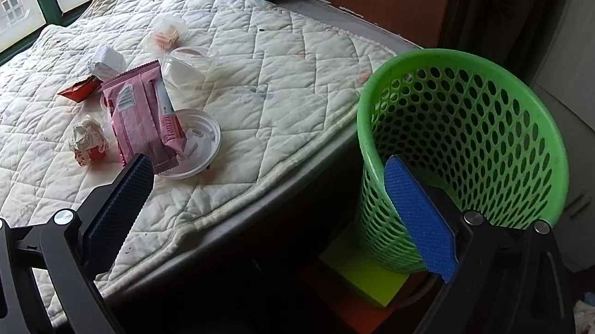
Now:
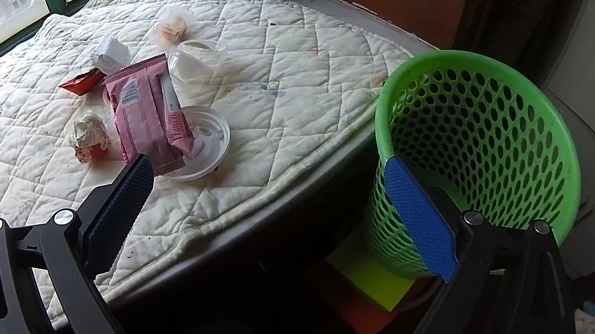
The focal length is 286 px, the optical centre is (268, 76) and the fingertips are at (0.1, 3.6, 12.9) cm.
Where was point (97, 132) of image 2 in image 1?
[95, 136]
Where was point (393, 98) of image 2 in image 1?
[375, 96]
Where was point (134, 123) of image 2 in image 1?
[130, 126]
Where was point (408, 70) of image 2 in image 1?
[390, 68]
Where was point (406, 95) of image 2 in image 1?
[390, 94]
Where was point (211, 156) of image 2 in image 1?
[203, 156]
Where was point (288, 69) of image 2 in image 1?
[276, 72]
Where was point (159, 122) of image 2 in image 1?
[153, 124]
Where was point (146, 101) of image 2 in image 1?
[141, 105]
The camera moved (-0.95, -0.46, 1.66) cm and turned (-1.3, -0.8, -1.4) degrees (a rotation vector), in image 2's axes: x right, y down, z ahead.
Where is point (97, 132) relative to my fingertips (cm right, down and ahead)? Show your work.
In image 1: (95, 136)
Lens distortion: too large to triangulate
Estimated depth ≈ 27.4 cm
Right of the camera ≈ -19.2 cm
Down from the camera ≈ 6.4 cm
From the fingertips = (right, down, depth) - fingertips = (-19.2, 6.4, 27.4) - (0.1, 3.6, 12.9) = (-19.3, 2.8, 14.5) cm
Between the fingers? no
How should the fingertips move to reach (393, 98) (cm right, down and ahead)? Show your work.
In image 1: (375, 96)
Lens distortion: too large to triangulate
Estimated depth ≈ 26.6 cm
Right of the camera ≈ 12.4 cm
Down from the camera ≈ 2.2 cm
From the fingertips = (right, down, depth) - fingertips = (12.4, 2.2, 26.6) - (0.1, 3.6, 12.9) = (12.3, -1.4, 13.7) cm
Between the fingers? no
